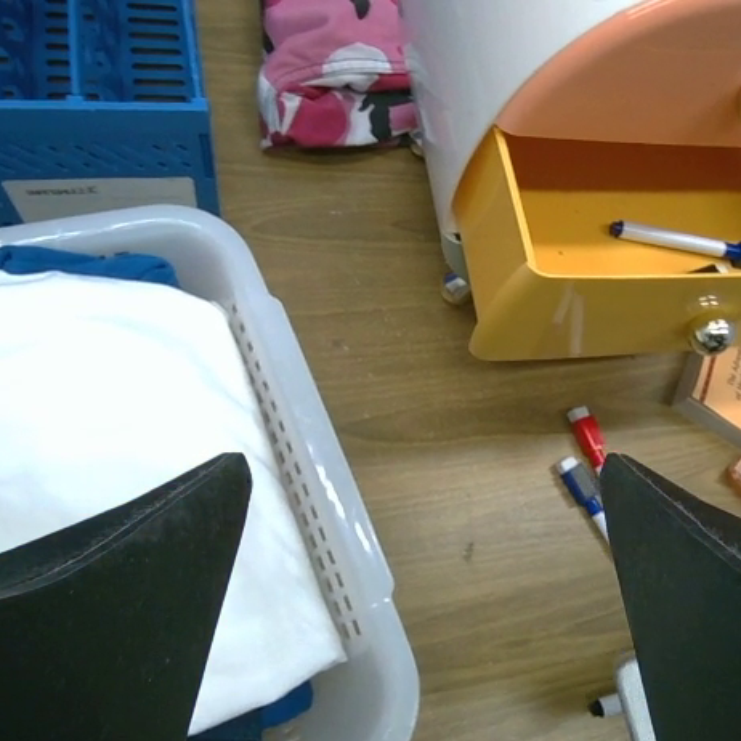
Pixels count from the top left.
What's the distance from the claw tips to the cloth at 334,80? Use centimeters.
roughly 38.3 cm

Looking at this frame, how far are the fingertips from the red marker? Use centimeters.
roughly 28.3 cm

